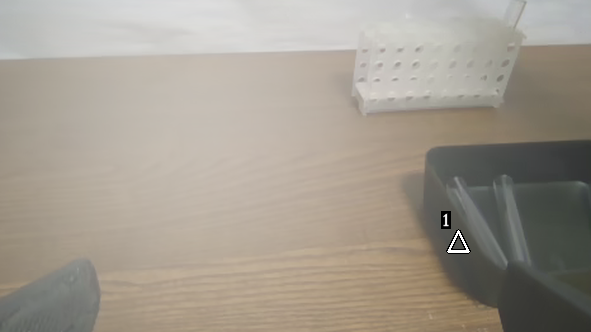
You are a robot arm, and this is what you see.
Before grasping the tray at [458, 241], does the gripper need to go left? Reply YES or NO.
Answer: NO
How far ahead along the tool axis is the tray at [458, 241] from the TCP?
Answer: The axial distance from the jaws to the tray at [458, 241] is 16.1 centimeters.
